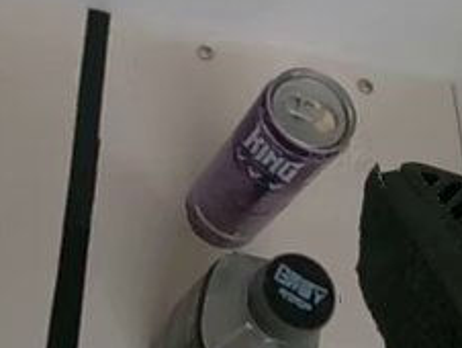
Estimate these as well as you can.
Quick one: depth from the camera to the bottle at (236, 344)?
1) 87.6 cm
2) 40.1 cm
2
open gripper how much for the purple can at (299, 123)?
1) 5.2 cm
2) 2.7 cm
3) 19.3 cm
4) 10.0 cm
1
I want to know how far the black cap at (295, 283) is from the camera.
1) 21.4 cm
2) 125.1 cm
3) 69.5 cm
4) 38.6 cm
4
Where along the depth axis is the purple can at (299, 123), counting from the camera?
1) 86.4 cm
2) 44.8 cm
2
